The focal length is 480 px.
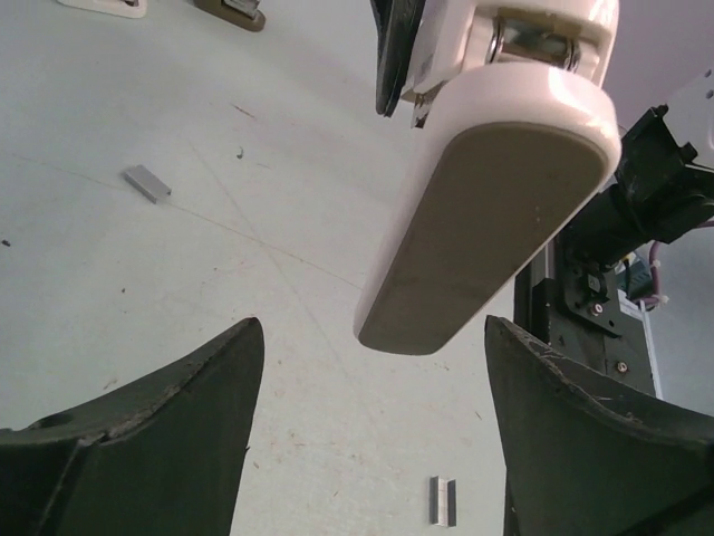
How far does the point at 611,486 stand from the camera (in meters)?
0.067

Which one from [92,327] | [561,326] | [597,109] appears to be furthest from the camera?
[561,326]

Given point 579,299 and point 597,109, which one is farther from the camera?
point 579,299

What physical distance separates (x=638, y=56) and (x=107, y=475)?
0.759m

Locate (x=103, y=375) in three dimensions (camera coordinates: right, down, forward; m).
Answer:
(-0.127, 0.054, 0.245)

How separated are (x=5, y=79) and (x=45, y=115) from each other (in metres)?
0.035

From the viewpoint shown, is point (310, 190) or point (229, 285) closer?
point (229, 285)

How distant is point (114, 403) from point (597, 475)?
0.080 meters

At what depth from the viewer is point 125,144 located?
0.323m

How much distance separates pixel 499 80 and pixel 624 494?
0.194 feet

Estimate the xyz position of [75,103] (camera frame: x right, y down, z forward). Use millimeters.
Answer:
(-186, -109, 323)

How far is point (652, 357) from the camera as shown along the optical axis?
1.441ft

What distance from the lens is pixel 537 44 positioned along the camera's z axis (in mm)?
73

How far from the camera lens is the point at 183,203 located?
31.7 cm

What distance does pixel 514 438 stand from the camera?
11.4 centimetres

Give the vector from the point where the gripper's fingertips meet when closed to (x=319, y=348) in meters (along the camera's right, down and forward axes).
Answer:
(-0.028, 0.033, 0.154)

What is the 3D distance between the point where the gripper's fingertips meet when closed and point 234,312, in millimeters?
164

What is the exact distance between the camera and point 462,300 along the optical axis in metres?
0.102

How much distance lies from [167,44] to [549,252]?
37.8 cm

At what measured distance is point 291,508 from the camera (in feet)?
0.816

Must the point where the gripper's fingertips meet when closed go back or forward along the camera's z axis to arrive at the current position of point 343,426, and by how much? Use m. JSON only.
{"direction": "forward", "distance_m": 0.134}

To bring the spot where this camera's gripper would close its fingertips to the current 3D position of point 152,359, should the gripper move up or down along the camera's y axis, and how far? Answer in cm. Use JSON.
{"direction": "down", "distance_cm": 3.0}

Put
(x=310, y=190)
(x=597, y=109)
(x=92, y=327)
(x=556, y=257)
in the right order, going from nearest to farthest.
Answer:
(x=597, y=109) < (x=92, y=327) < (x=310, y=190) < (x=556, y=257)

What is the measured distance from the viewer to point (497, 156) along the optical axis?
0.223ft

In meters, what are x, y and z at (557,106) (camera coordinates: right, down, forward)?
(0.027, -0.022, 0.063)

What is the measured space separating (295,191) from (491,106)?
1.014ft
